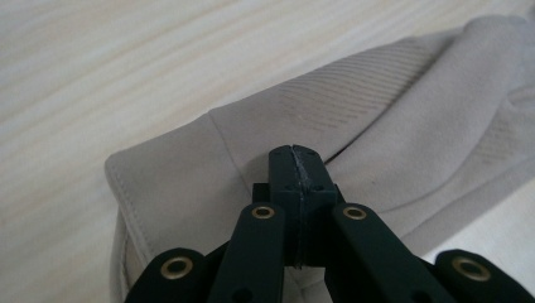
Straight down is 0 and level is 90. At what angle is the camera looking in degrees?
21°
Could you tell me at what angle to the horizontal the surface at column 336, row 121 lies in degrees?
4°
